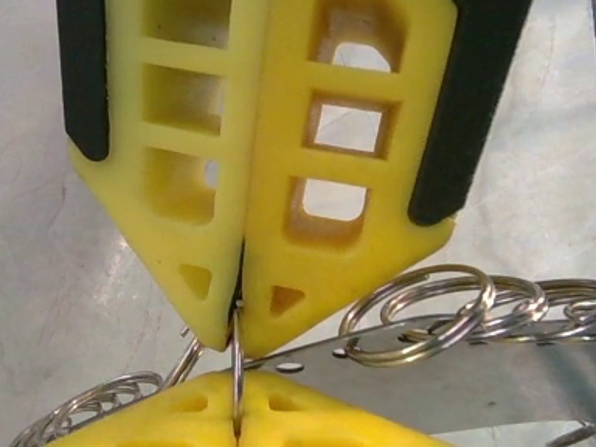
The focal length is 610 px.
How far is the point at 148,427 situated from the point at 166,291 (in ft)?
0.065

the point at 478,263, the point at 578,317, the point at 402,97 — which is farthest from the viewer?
the point at 478,263

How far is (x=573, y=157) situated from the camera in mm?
259

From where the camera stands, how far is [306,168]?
0.073 meters

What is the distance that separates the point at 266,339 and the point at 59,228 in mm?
215

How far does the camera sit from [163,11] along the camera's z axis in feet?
0.227

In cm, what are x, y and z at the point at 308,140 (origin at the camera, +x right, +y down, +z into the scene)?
(0.1, -1.0, 7.5)

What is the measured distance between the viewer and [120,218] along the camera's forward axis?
8.1 centimetres

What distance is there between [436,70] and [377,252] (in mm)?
24

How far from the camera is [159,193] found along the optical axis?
81mm

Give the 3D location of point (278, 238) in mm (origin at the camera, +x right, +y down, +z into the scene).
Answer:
(-3, 2, 79)

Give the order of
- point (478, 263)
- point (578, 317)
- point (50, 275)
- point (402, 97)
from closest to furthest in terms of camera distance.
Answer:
point (402, 97)
point (578, 317)
point (478, 263)
point (50, 275)

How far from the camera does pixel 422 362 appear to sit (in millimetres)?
98

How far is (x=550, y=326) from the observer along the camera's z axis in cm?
9.4

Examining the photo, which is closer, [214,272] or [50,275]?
[214,272]

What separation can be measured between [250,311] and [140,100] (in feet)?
0.107

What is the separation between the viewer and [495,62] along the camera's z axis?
0.064 metres

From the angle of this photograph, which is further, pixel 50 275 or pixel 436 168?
pixel 50 275

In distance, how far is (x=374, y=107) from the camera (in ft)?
0.235

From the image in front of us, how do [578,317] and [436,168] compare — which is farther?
[578,317]

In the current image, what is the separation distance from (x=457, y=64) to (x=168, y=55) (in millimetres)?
32

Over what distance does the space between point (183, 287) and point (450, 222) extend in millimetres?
37

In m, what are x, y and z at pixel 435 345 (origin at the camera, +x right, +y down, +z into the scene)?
(0.020, 0.018, 0.094)
